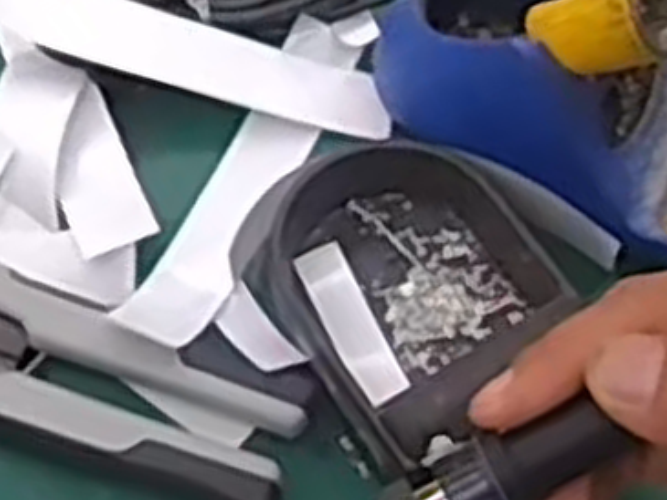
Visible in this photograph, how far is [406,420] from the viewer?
39.7cm

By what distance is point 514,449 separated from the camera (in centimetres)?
31.8

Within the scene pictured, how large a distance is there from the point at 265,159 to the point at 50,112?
0.070 metres

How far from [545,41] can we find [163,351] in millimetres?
144

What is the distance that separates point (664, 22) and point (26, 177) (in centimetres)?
20.2

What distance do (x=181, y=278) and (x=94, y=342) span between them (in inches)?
1.42

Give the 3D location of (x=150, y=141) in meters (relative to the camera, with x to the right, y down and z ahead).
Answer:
(-0.060, -0.036, 0.480)

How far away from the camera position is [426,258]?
1.482ft

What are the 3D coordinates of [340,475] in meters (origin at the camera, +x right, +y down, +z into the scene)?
(0.002, 0.067, 0.424)

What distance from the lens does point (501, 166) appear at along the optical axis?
17.30 inches

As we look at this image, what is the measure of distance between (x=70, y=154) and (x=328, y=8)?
0.335 ft

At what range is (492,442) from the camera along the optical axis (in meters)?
0.321

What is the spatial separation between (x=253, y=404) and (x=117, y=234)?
0.071 m

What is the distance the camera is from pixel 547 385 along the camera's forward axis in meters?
0.317

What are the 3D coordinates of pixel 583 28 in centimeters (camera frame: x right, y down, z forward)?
(7.1, -6.3, 40.3)

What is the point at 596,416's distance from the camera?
1.027ft

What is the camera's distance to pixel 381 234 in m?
0.456

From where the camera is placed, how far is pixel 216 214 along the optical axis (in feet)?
1.515
